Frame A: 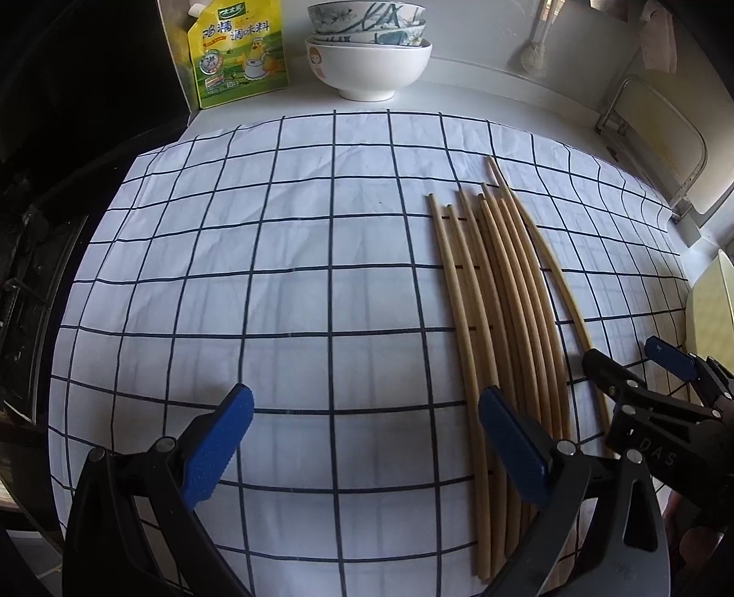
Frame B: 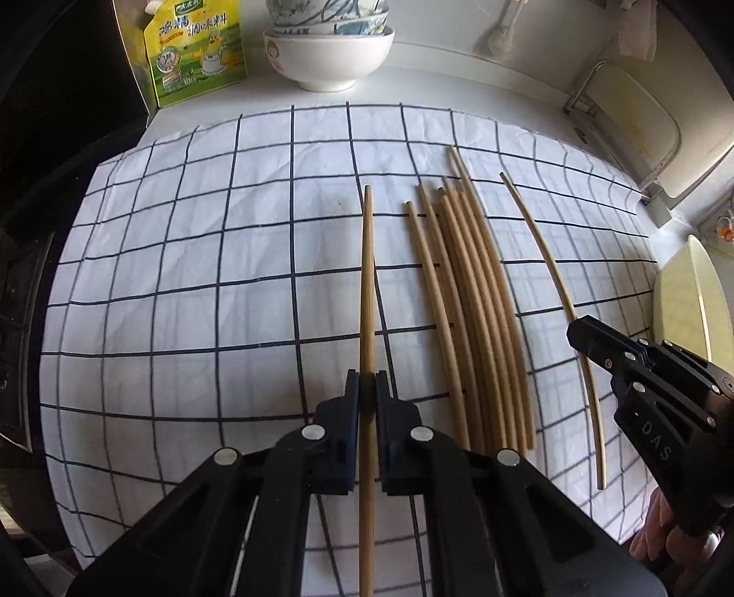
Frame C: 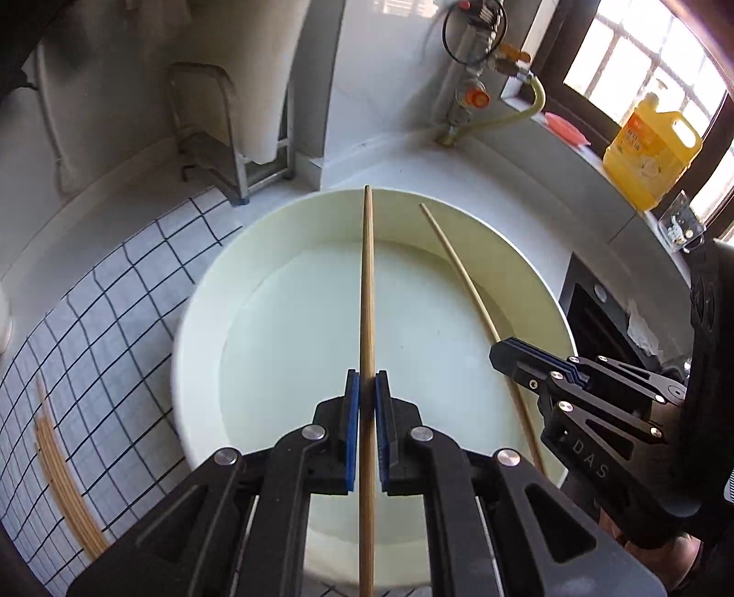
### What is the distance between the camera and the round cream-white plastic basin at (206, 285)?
Roughly 15.9cm.

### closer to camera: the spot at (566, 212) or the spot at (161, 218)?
The spot at (161, 218).

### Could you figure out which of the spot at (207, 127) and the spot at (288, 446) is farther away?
The spot at (207, 127).

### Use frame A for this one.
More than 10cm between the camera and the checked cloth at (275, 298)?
Yes.

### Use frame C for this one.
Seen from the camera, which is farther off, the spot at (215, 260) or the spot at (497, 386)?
The spot at (497, 386).

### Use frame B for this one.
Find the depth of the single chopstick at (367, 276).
Roughly 14.3cm.

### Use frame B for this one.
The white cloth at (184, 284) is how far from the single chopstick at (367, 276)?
Roughly 11.5cm.

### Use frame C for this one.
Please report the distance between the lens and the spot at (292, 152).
Roughly 30.1cm.

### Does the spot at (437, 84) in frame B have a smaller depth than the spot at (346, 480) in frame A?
No.

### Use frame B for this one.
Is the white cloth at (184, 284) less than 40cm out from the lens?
Yes.

